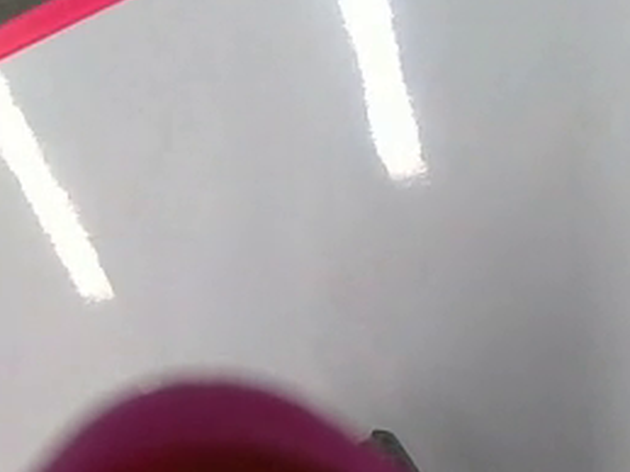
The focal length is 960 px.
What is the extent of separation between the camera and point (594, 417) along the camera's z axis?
170mm

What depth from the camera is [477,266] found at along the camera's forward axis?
0.17 meters

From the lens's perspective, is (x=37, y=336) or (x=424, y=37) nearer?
(x=424, y=37)

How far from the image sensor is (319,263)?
17.6 cm

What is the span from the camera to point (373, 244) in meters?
0.17

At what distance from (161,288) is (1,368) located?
41 mm

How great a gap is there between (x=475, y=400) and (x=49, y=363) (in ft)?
0.28

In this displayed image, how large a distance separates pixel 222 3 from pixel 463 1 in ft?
0.14

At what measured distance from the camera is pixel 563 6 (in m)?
0.16

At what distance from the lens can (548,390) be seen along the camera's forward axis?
0.17m

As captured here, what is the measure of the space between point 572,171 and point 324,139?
0.04 meters

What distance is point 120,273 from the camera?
185mm

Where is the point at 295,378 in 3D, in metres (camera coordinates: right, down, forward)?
(-0.004, 0.027, 0.181)

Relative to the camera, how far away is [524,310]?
6.68 inches

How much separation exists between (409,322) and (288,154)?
38mm

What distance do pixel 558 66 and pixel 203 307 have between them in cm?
7.8

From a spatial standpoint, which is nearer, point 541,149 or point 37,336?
point 541,149

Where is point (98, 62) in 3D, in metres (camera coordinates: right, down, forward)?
(-0.039, -0.031, 0.178)

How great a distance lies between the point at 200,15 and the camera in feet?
0.56

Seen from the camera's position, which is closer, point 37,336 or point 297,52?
point 297,52

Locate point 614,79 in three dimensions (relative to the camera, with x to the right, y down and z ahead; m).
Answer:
(0.050, -0.026, 0.160)
